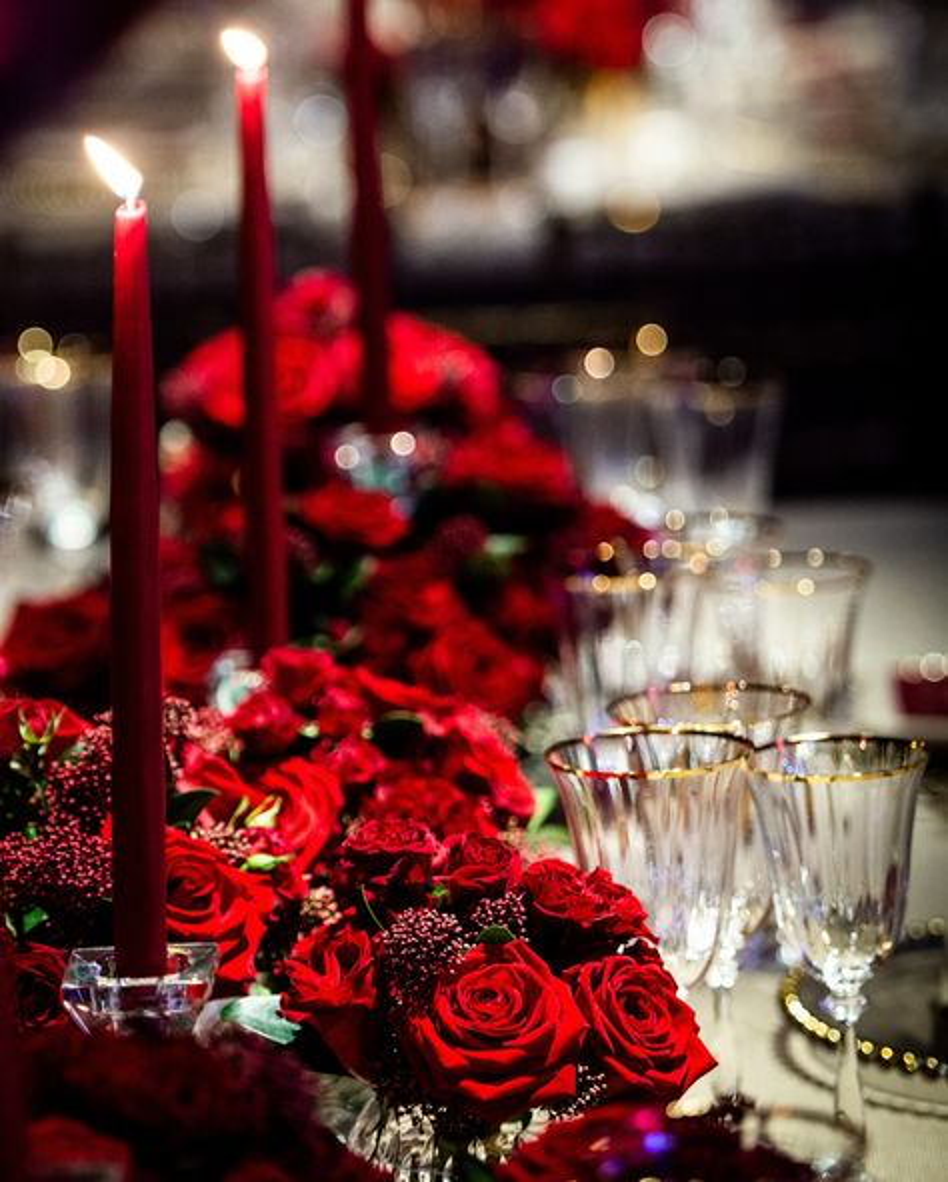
Measured in 3D, the distance from the tall thin candle located at <135, 593> to the glass rim located at <647, 773> is 24 centimeters.
The real-world length of the tall thin candle located at <135, 593> comes to approximately 30 centimeters.
Of the crystal votive holder located at <139, 993> and the glass rim located at <647, 773>, the one you would call bigger is the glass rim.
The picture puts the red rose located at <499, 1035> at a depth of 102 centimeters.
From the viewpoint of this photo, the glass rim located at <647, 773> is 115 centimeters away.
Edge to edge, the red rose located at <499, 1035> spans 6 centimeters.
